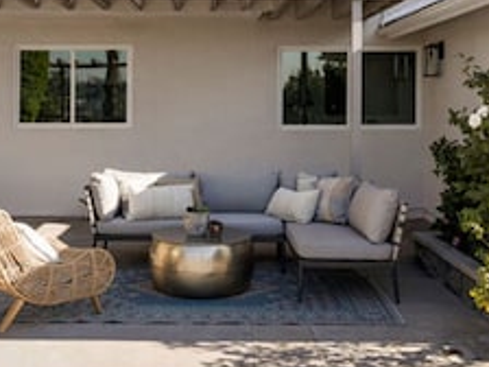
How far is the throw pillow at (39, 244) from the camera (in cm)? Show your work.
Opposite edges: (16, 221), (56, 261)
Real span ~ 41.6 cm
Span in pixels = sqrt((56 - 16)**2 + (261 - 221)**2) = 57 px
Focal length ~ 700 px
Distance = focal length * real span / span in pixels = 700 * 41.6 / 57 = 510.9 cm
